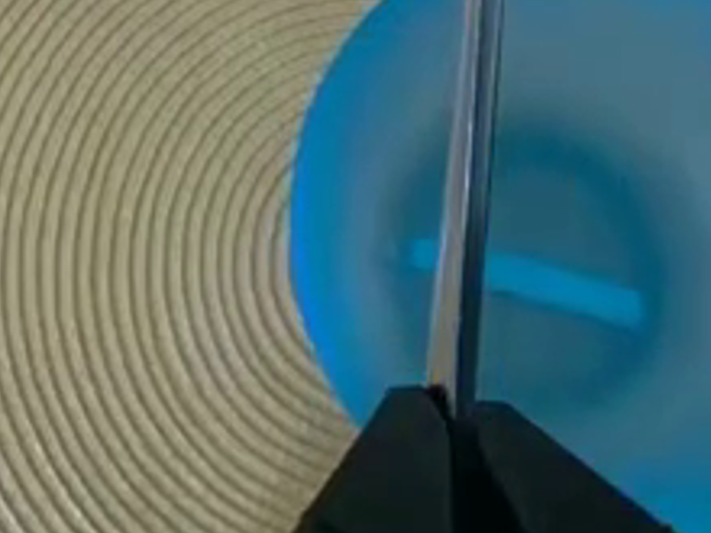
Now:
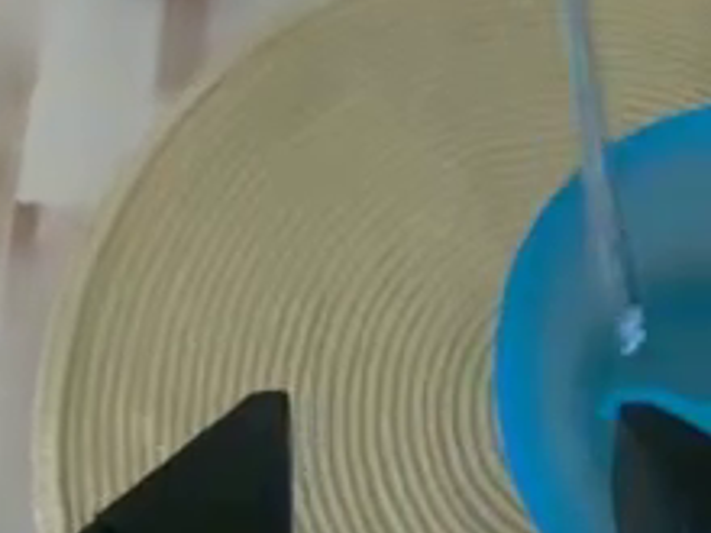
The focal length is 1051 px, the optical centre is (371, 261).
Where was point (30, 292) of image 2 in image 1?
out of view
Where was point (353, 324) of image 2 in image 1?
[146, 151]
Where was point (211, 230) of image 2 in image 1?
out of view
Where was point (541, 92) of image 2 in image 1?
out of view
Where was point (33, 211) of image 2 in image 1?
out of view
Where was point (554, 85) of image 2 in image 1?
out of view
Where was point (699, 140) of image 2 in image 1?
out of view
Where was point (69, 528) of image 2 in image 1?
out of view
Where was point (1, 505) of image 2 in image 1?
out of view
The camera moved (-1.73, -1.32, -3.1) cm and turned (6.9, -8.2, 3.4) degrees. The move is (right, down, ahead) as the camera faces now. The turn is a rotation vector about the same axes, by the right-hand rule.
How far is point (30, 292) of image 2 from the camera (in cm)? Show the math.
Match in image 1: out of view, so can't triangulate
Depth ≈ 36.3 cm
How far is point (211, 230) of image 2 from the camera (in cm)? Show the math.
Match in image 1: out of view, so can't triangulate
Depth ≈ 36.9 cm
